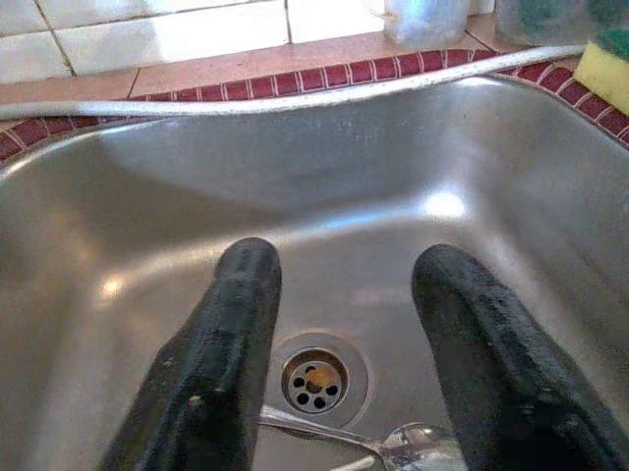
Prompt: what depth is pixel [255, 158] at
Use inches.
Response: Roughly 12.9 inches.

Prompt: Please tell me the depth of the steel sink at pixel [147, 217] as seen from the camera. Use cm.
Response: Roughly 34.0 centimetres.

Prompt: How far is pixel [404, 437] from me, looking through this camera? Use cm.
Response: Roughly 26.7 centimetres.

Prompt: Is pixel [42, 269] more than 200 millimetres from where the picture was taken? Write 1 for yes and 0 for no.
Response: 1

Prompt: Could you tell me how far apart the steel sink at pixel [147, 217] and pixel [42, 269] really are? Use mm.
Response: Roughly 86 millimetres.

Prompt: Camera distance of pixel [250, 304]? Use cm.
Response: Roughly 7.2 centimetres.

